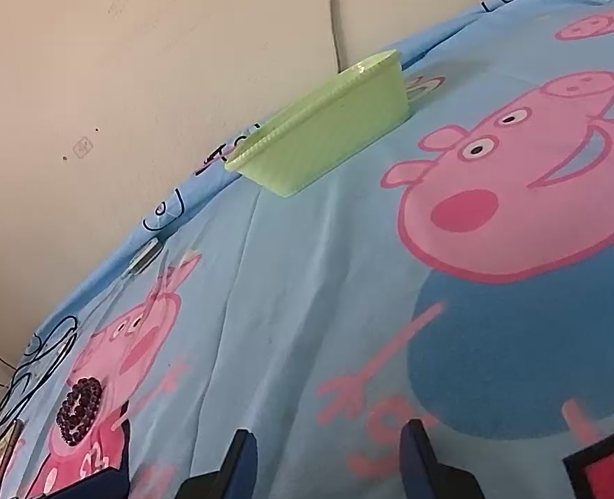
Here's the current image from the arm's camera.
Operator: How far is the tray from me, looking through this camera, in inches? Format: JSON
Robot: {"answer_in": 12.8}
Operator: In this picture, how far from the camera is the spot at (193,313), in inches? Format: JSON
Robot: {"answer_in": 11.7}
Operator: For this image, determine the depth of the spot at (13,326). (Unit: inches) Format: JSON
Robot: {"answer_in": 30.0}
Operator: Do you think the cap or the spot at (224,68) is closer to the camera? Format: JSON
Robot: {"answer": null}
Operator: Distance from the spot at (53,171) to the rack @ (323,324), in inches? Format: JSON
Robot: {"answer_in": null}
